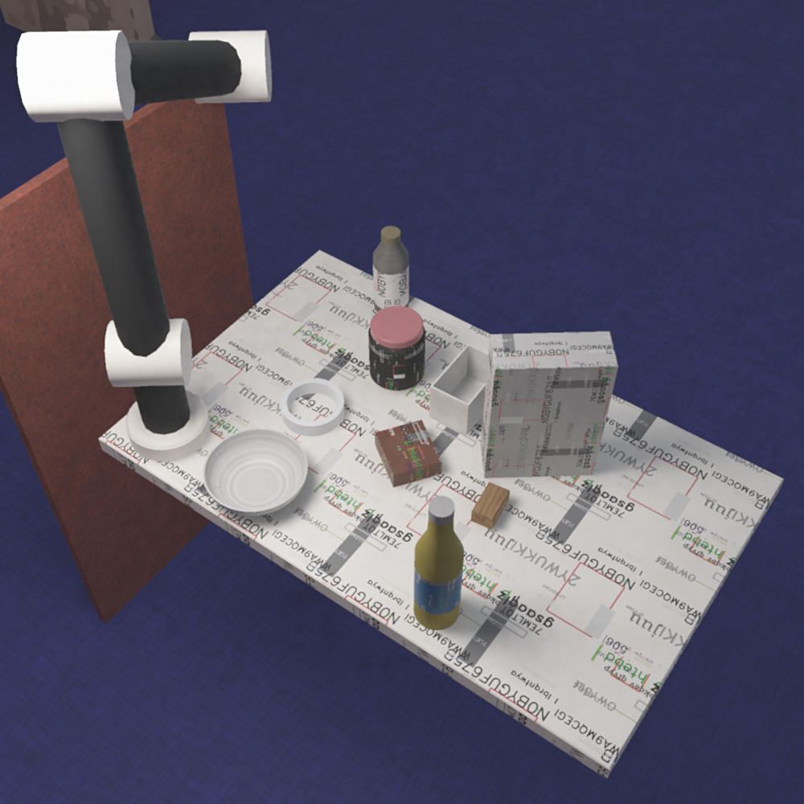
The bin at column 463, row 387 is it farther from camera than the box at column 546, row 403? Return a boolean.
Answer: true
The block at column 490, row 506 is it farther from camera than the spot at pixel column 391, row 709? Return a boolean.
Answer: false
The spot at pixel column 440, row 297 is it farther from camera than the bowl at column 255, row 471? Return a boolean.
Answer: true
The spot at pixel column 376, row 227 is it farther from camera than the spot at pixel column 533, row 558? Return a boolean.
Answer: true
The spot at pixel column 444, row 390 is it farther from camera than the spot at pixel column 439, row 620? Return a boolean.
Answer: true
